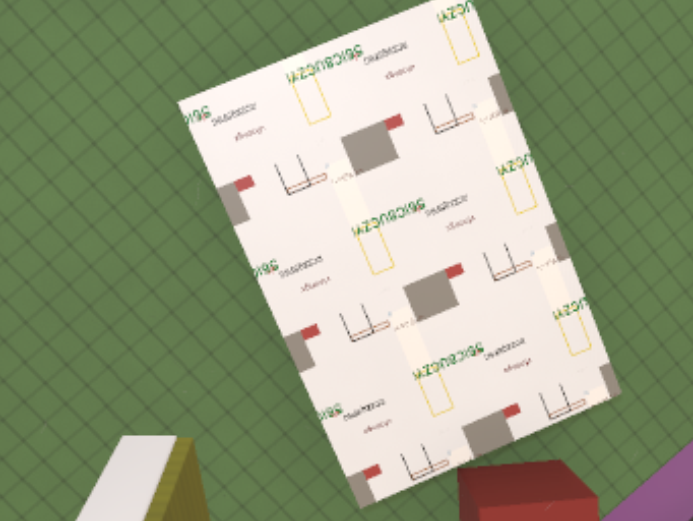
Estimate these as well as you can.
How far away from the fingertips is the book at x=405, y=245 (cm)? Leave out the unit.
29.0
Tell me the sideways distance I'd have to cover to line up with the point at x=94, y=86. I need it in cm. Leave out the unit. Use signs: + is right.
-17.0
